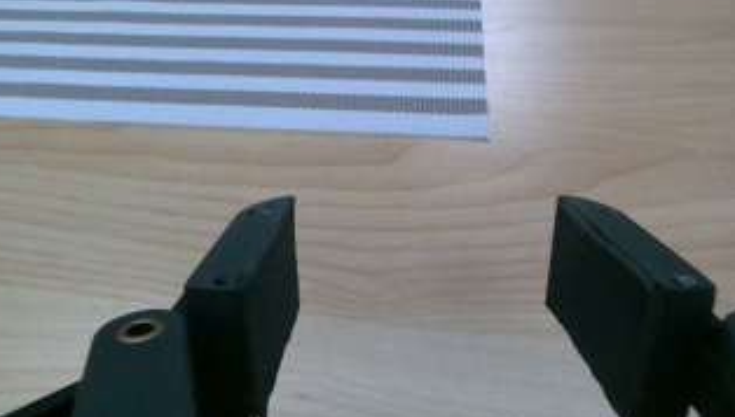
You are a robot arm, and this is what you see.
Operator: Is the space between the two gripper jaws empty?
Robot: Yes, there is nothing held between the jaws.
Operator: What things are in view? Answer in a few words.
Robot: Striped mat, wooden surface, gripper jaws
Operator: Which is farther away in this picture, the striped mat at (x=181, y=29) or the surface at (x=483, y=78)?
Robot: The striped mat at (x=181, y=29).
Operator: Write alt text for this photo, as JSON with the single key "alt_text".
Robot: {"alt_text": "Two dark gripper jaws held open above a light wooden surface, with the corner of a grey and white striped mat beyond them."}
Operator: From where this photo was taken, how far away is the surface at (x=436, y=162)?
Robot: Around 21.2 cm.
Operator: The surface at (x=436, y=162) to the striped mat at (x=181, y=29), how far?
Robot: Around 17.4 cm.
